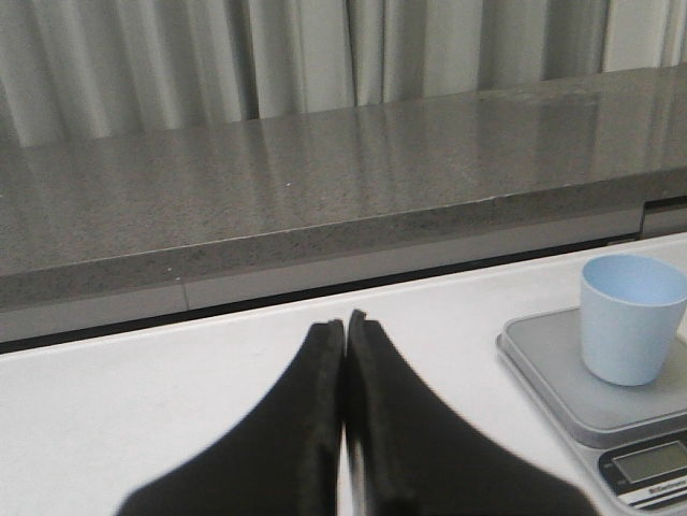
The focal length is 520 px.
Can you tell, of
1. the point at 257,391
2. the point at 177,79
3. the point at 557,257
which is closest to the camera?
the point at 257,391

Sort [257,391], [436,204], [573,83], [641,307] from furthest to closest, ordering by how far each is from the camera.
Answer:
[573,83] > [436,204] > [257,391] > [641,307]

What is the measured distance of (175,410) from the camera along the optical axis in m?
0.487

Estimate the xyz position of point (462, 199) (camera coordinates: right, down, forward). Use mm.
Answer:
(141, -42, 633)

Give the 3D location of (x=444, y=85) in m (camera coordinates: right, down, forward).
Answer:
(0.235, -0.347, 1.235)

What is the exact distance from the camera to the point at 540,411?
450mm

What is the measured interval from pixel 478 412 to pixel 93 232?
484 mm

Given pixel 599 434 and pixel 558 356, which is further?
pixel 558 356

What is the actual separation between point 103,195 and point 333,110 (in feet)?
1.867

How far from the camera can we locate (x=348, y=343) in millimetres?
114

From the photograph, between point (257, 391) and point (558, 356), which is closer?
point (558, 356)

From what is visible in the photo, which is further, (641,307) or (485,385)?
(485,385)

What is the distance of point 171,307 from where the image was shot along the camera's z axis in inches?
24.26

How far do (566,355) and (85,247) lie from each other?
51.4 centimetres

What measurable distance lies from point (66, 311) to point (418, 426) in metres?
0.611

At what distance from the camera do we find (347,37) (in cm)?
112.5

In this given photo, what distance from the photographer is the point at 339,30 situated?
110.7 cm

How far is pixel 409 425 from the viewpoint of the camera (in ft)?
0.246

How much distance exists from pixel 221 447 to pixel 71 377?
554 millimetres

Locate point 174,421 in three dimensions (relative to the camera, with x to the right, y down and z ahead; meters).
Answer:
(-0.152, 0.168, 0.474)

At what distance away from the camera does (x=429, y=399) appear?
8.3cm

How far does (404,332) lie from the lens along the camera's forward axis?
56.5cm

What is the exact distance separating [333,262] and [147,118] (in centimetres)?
70.4
